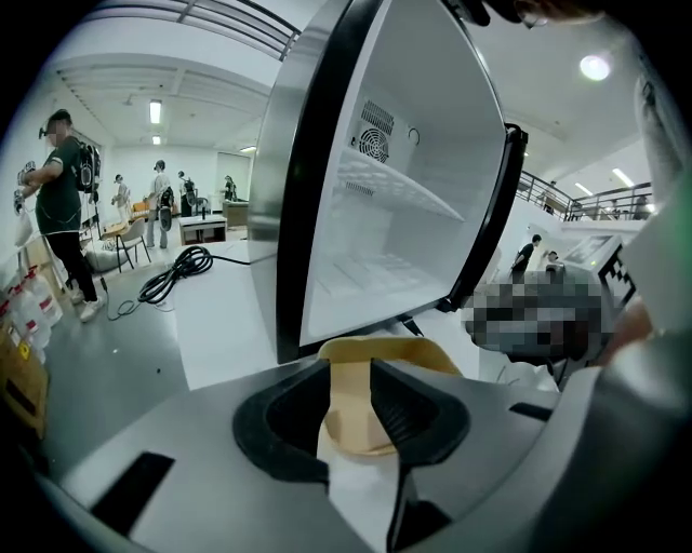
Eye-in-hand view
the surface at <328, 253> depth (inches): 14.0
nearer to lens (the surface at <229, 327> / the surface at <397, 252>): surface at <229, 327>
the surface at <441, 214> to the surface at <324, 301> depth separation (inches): 5.0
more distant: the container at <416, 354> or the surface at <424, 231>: surface at <424, 231>
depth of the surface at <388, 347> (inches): 6.3
